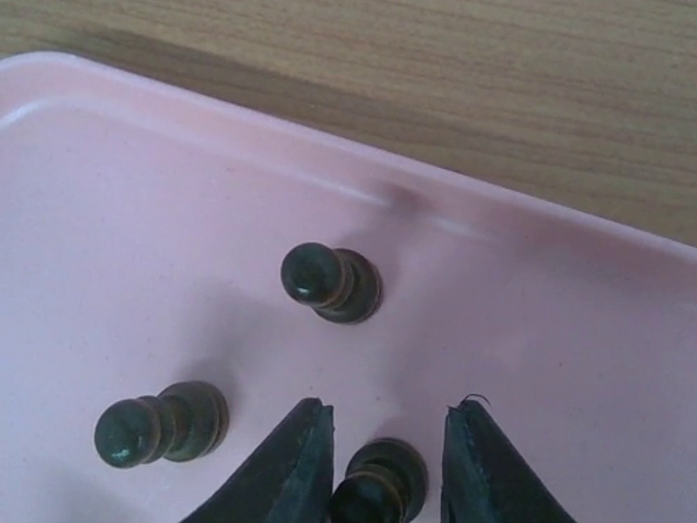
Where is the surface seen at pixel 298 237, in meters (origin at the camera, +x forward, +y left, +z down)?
(0.125, 0.011, -0.005)

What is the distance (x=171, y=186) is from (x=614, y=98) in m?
0.102

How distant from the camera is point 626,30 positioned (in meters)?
0.116

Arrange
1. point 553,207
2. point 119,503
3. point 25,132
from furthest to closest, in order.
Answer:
point 25,132, point 119,503, point 553,207

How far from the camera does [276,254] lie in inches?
4.94

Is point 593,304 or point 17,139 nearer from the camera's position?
point 593,304

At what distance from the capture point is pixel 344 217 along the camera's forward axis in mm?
123

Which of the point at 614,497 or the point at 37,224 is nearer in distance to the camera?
the point at 614,497

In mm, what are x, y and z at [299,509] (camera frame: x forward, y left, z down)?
(70, 6, 30)

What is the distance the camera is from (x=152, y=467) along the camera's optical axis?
0.125 metres

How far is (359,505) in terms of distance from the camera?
0.286ft

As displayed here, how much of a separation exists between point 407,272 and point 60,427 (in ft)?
0.281

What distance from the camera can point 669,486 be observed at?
3.90 inches

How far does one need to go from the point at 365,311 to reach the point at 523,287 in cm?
3.2

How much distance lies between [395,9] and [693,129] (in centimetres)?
7.2

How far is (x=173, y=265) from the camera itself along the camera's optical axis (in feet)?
0.431

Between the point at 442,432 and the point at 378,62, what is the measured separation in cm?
8.3

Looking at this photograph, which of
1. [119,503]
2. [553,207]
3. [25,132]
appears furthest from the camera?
[25,132]

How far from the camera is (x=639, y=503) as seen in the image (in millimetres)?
100

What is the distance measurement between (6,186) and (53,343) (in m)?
0.043

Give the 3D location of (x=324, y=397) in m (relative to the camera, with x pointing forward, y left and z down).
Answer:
(0.118, 0.005, 0.028)

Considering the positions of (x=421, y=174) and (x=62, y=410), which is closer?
(x=421, y=174)

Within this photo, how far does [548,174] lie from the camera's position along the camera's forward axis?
0.380 feet
